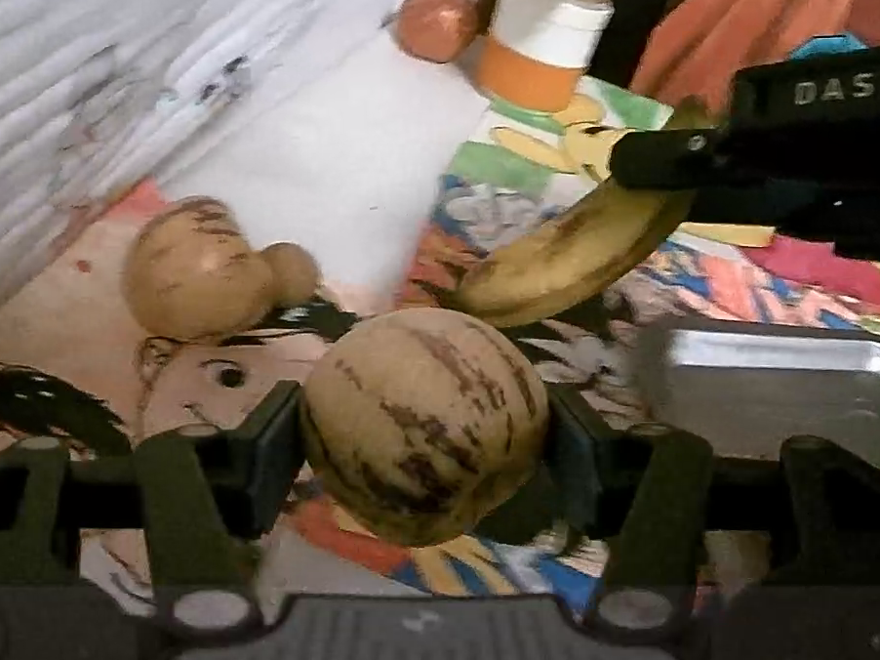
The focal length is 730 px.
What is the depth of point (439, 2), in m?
0.55
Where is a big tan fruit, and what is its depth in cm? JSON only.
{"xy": [424, 417], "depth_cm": 11.9}
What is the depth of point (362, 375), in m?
0.13
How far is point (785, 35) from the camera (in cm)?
73.7
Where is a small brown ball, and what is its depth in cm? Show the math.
Pixel: (435, 24)
Edge pixels: (397, 14), (476, 34)
Span in the image = √((476 − 397)² + (34 − 14)²) = 81 px
True span ≈ 6.5 cm
Distance = focal length × true span / span in the image = 730 × 6.5 / 81 = 58.6 cm
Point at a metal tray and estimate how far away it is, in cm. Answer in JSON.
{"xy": [744, 386], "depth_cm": 32.7}
